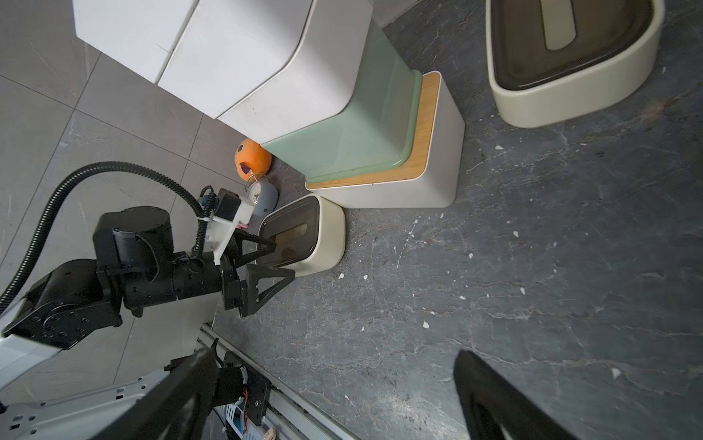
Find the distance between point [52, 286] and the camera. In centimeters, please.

26 centimeters

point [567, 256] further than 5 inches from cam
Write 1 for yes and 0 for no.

1

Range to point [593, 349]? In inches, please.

8 inches

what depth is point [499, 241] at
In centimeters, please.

28 centimeters

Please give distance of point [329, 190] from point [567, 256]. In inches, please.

11 inches

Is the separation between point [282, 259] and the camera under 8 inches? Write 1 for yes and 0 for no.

0

